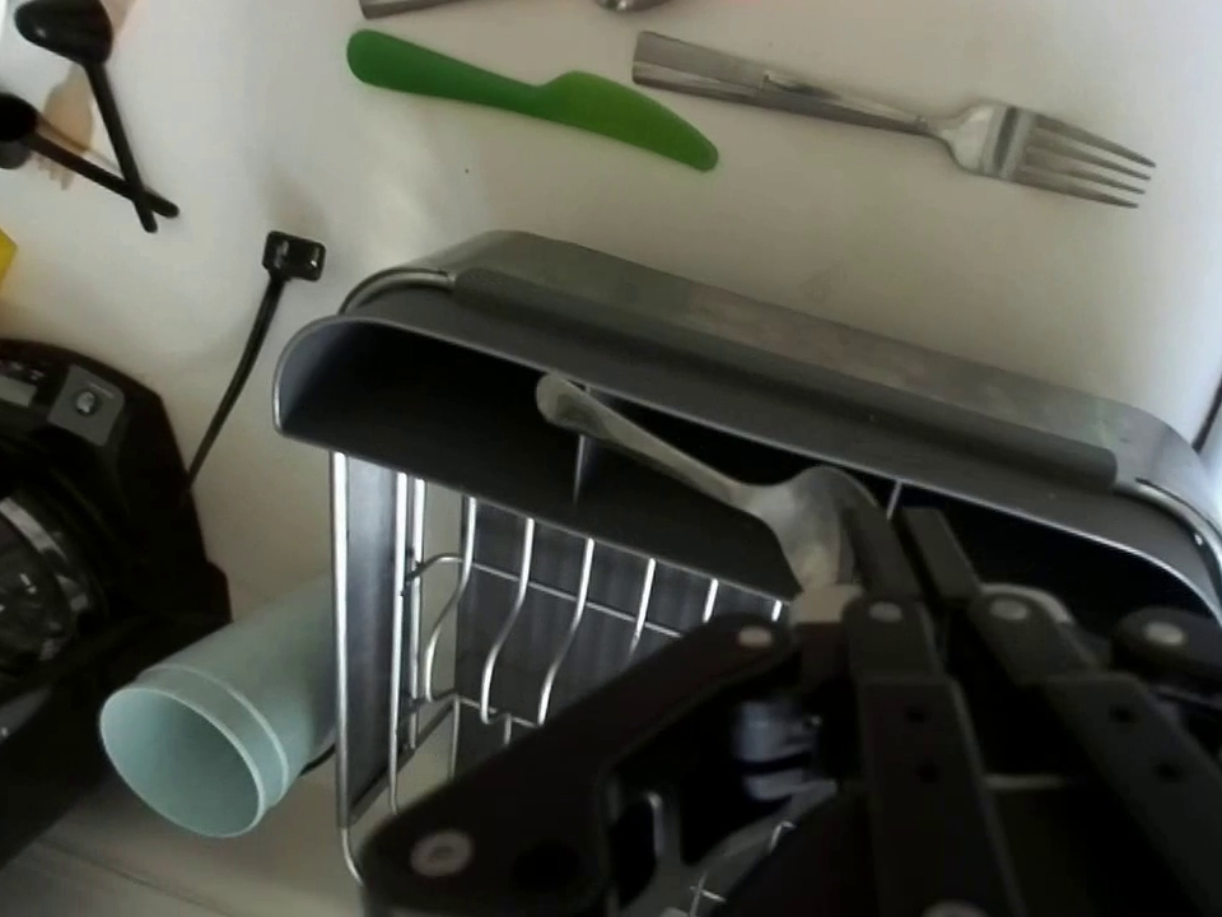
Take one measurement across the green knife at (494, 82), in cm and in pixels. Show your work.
Real size ~ 16.8 cm
Edge pixels: (348, 45), (707, 138)
Size in pixels = sqrt((707 - 348)**2 + (138 - 45)**2) = 371 px
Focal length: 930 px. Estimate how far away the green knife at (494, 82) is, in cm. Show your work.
Depth = focal length * real size / size in pixels = 930 * 16.8 / 371 = 42.1 cm
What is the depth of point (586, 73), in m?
0.391
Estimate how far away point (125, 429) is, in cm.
52.4
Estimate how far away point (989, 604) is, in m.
0.129
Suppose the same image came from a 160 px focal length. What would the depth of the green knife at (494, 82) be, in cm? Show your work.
Depth = focal length * real size / size in pixels = 160 * 16.8 / 371 = 7.2 cm
